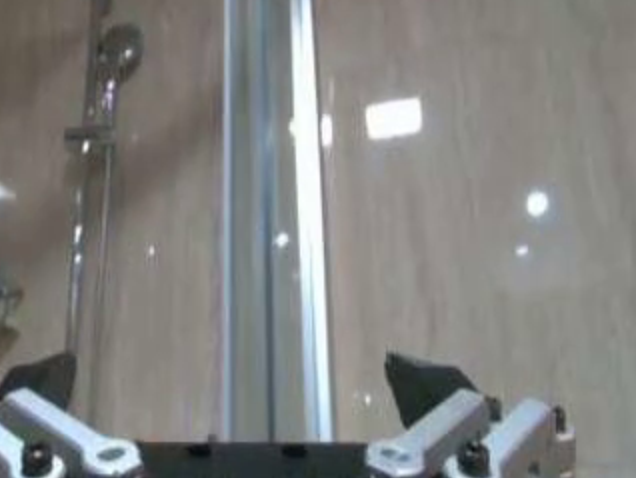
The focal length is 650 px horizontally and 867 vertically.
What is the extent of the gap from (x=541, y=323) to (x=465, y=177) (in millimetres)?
243

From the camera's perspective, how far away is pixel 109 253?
1401mm

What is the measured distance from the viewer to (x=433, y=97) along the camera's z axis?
140.0cm

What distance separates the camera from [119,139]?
147.6 cm

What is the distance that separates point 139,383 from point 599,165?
36.75 inches

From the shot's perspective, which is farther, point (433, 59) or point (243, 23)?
point (433, 59)

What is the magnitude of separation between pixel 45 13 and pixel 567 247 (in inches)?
51.00

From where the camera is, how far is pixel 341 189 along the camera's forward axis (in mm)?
1365

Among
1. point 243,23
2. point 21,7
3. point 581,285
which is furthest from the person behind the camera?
point 21,7

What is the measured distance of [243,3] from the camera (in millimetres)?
976

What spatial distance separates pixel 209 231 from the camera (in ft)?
4.51

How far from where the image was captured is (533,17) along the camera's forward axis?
1424 mm

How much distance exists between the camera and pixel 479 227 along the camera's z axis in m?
1.31

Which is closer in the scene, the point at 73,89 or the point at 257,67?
the point at 257,67

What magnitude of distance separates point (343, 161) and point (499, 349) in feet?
1.30

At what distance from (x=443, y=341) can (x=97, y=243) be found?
732 millimetres

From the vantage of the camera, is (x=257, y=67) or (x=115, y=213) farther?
(x=115, y=213)

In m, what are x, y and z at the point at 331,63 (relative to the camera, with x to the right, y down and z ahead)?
(0.025, -0.294, 1.455)

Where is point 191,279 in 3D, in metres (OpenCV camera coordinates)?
(-0.267, 0.061, 1.356)

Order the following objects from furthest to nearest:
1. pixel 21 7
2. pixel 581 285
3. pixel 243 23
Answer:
pixel 21 7 → pixel 581 285 → pixel 243 23

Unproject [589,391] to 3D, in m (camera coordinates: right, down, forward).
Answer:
(0.442, 0.185, 1.214)

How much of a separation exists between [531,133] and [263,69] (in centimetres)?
61.7

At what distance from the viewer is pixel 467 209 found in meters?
1.32
